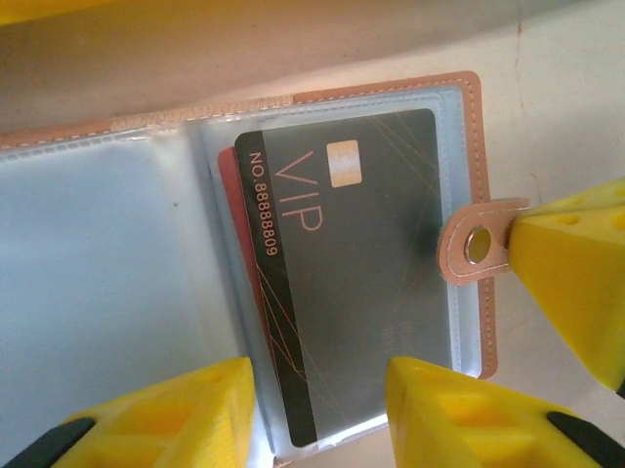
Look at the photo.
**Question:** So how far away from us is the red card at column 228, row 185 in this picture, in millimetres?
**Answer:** The depth is 89 millimetres.

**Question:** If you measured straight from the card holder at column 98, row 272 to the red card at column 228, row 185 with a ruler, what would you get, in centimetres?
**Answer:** About 3.4 centimetres, straight-line.

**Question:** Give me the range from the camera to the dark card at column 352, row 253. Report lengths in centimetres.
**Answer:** The camera is 10.1 centimetres from the dark card at column 352, row 253.

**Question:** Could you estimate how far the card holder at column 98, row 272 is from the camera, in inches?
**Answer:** Roughly 3.3 inches from the viewpoint.

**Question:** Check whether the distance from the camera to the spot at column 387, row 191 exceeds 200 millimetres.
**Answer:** Nope.

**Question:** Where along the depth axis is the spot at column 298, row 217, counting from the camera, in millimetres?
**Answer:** It's about 94 millimetres away.

